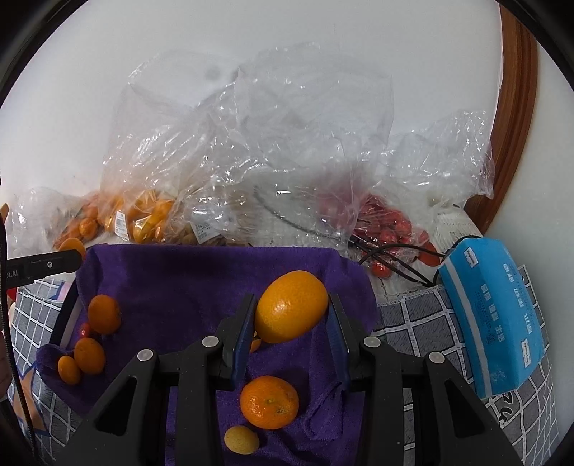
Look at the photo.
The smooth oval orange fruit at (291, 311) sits 3.9 in from the camera.
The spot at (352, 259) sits 8.9 in from the camera.
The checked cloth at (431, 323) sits 6.8 in from the camera.
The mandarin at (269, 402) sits 4.7 in from the camera.
